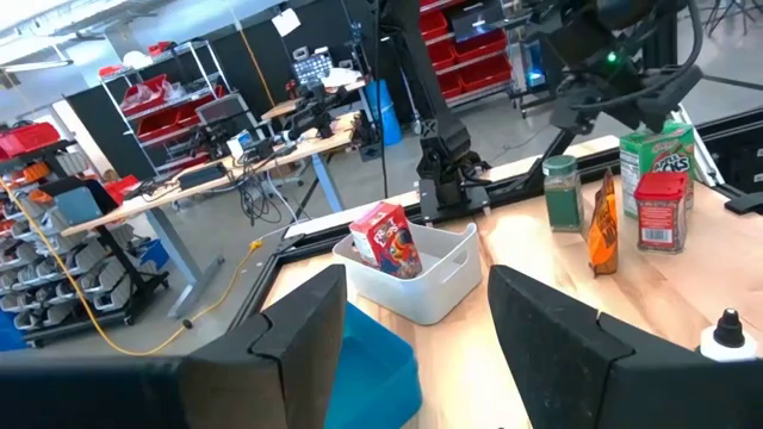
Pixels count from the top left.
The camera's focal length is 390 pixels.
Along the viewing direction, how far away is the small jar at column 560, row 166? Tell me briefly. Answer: The depth is 531 mm.
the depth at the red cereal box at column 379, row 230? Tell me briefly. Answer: Around 529 mm.
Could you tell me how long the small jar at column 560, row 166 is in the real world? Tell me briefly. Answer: I'd guess 113 mm.
